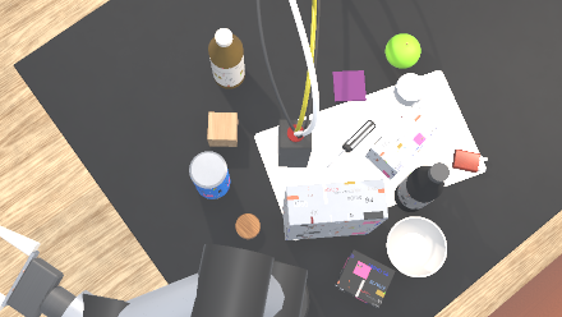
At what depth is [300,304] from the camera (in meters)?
1.134

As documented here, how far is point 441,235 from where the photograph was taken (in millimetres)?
1259

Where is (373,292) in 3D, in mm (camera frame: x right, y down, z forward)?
(164, 237, 1239)

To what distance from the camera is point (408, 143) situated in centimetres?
125.3

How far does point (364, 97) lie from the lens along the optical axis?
1.343m

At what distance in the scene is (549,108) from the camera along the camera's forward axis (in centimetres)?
135.2

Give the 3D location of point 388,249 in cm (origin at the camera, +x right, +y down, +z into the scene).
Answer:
(19.4, 16.4, 125.1)

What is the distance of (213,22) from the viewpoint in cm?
137.6

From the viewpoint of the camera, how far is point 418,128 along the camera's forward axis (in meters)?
1.259

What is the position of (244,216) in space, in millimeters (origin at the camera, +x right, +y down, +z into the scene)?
(-67, 107, 1269)

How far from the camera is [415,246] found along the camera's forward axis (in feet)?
4.208

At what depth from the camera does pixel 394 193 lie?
1307 mm
